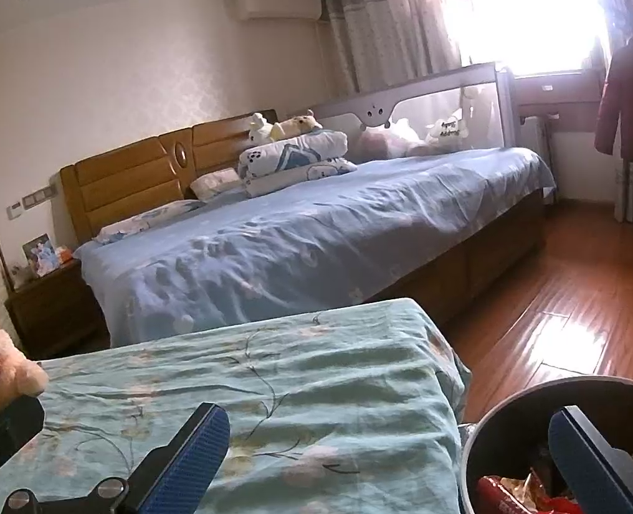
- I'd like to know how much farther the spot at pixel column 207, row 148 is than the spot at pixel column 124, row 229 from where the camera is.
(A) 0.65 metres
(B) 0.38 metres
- (A) 0.65 metres
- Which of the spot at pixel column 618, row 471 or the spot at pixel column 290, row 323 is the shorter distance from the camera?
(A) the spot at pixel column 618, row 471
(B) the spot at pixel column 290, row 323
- (A) the spot at pixel column 618, row 471
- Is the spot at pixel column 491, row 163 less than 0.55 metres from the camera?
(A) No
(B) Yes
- (A) No
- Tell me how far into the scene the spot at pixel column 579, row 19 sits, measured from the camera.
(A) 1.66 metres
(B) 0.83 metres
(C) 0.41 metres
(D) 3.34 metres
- (A) 1.66 metres
